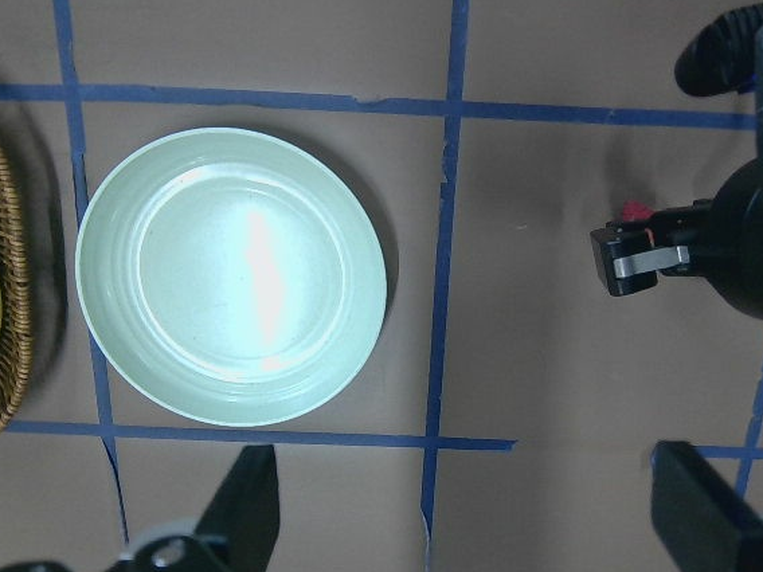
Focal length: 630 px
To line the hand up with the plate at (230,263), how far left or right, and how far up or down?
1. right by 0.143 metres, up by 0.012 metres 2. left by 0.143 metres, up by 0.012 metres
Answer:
2. left by 0.143 metres, up by 0.012 metres
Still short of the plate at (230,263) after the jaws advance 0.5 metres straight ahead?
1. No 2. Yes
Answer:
1. No
